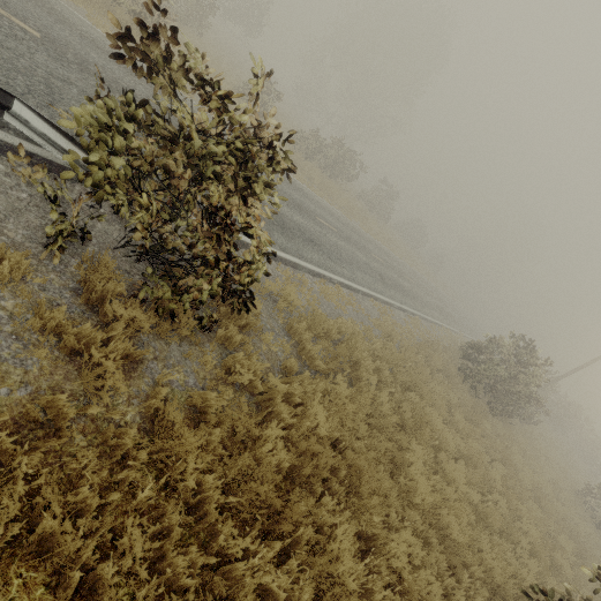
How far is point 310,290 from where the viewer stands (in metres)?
9.59

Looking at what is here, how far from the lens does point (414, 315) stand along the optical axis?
1894 centimetres

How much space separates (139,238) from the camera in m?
3.39

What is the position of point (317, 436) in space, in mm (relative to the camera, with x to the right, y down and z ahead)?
(262, 2078, 5506)

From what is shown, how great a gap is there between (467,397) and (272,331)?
1056 centimetres

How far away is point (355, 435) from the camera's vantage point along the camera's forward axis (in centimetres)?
654

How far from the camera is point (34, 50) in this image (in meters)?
6.42

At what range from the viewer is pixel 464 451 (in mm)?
9991

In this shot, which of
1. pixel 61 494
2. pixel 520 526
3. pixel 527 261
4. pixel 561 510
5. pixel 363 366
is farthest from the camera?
pixel 527 261

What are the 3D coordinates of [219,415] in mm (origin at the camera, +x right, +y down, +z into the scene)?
(-992, 1426, 4453)

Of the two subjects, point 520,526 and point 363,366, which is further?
point 520,526

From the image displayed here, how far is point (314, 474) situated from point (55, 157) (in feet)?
18.4

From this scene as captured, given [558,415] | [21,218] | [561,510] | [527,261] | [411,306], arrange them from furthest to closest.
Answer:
[527,261] > [558,415] > [411,306] > [561,510] > [21,218]

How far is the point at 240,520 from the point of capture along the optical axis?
3.91 m

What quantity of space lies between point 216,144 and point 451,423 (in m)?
10.7

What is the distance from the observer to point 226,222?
11.3 ft

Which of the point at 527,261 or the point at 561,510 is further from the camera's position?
the point at 527,261

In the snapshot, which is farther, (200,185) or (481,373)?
(481,373)

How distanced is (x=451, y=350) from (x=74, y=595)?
61.2ft
